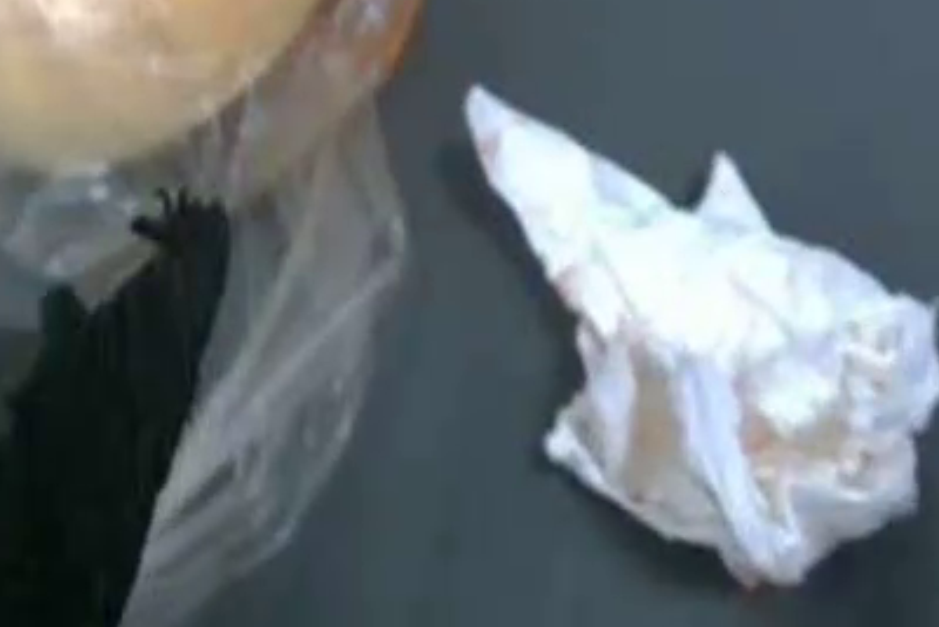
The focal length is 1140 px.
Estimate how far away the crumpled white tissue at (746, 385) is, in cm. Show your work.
Actual span ≈ 6.3 cm
Edge pixels: (514, 221), (914, 504)
Apparent span = sqrt((914 - 514)^2 + (504 - 221)^2) = 490 px
Distance = focal length * actual span / apparent span = 1140 * 6.3 / 490 = 14.7 cm
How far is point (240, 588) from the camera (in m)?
0.144
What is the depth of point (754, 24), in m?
0.198
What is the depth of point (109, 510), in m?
0.099
